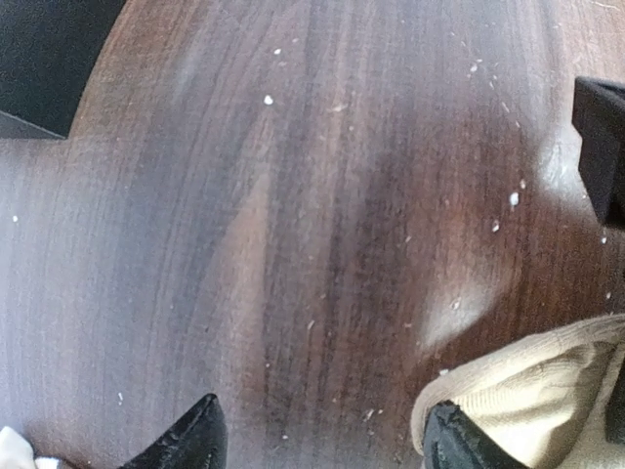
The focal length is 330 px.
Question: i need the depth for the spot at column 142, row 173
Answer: Around 4.4 inches

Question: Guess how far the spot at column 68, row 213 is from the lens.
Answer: Around 4.6 inches

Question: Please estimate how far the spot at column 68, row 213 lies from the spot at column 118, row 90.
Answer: Around 2.3 inches

